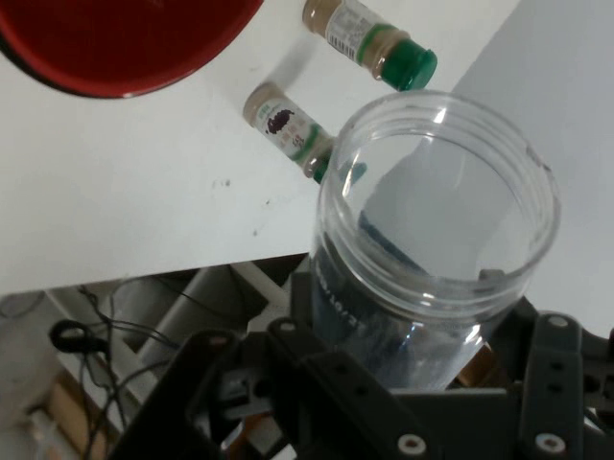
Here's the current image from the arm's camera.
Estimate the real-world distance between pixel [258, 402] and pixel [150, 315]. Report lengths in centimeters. 154.4 cm.
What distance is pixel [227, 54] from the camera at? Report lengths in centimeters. 39.7 cm.
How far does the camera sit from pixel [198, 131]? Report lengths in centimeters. 43.1 cm.
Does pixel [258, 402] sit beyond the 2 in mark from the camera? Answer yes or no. Yes.
